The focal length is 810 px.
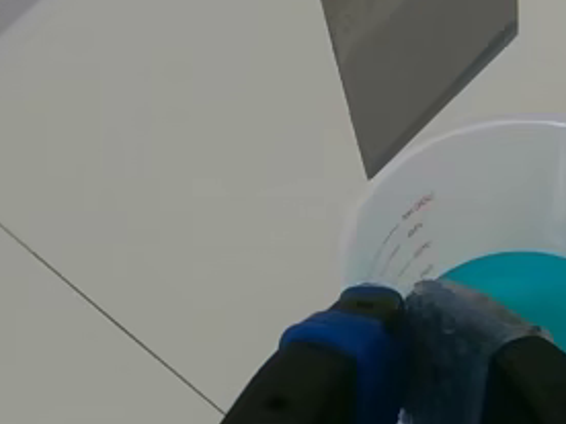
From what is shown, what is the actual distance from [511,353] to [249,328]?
0.687ft

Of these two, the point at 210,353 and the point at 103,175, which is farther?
the point at 103,175

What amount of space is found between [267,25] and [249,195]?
0.10 meters

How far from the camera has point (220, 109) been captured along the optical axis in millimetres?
374

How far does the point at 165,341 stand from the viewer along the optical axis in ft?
1.03

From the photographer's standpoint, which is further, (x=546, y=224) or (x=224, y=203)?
(x=224, y=203)

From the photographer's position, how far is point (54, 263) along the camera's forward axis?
0.35m

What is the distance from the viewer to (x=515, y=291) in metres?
0.26

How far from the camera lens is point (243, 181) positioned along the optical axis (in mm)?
347

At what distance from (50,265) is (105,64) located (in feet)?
0.38

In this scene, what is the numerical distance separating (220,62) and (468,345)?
0.30 meters

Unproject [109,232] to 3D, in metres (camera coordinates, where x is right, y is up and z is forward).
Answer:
(-0.074, -0.009, 0.353)

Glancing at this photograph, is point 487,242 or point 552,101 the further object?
point 552,101

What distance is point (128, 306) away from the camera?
328 millimetres

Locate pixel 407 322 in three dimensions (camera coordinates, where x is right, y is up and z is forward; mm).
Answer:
(20, -17, 125)

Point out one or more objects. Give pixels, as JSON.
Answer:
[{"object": "blue beaker", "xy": [538, 277]}]

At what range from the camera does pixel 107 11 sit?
440mm

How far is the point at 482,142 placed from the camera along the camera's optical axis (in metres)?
0.23
